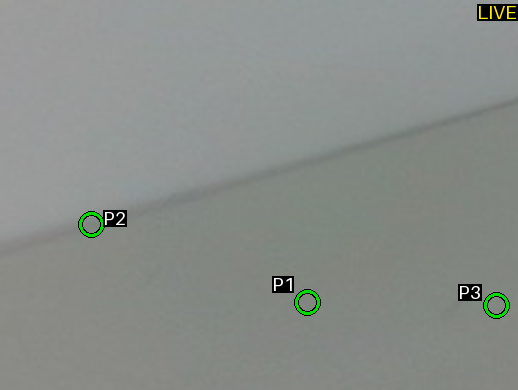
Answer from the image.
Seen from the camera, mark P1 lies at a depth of 572 mm.
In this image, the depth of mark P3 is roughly 544 mm.
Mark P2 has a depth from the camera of 648 mm.
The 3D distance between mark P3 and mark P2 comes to 235 mm.
